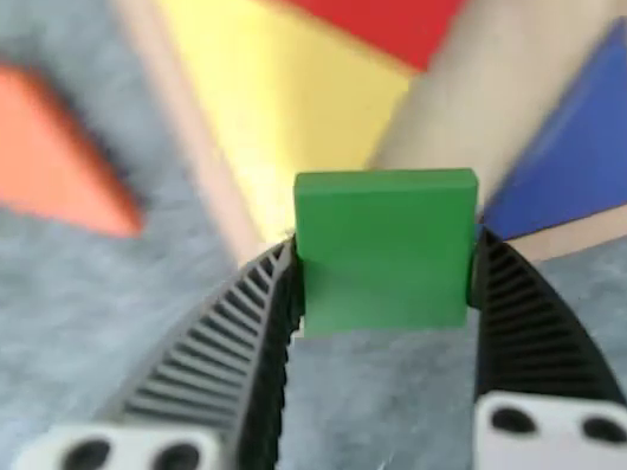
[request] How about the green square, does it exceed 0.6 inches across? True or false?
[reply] true
